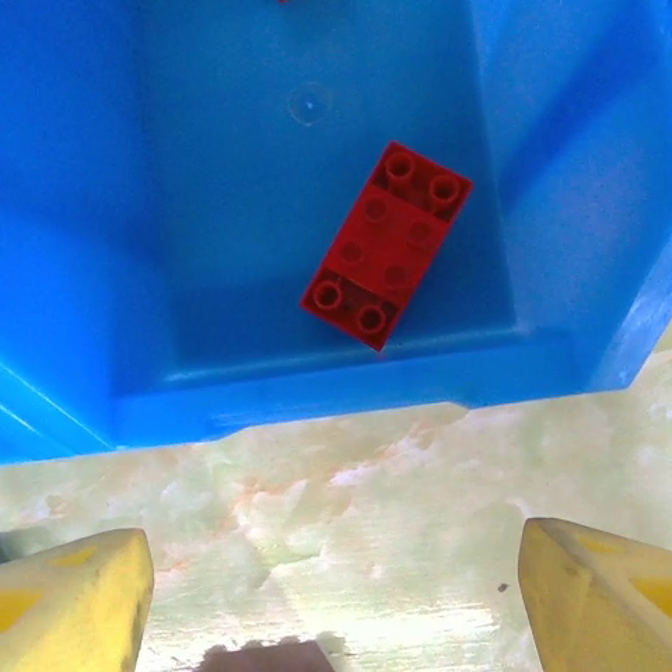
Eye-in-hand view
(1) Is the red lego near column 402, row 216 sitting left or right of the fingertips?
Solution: right
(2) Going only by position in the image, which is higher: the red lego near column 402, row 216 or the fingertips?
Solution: the red lego near column 402, row 216
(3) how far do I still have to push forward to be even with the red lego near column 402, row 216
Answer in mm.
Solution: 112
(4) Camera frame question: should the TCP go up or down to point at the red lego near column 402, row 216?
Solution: up
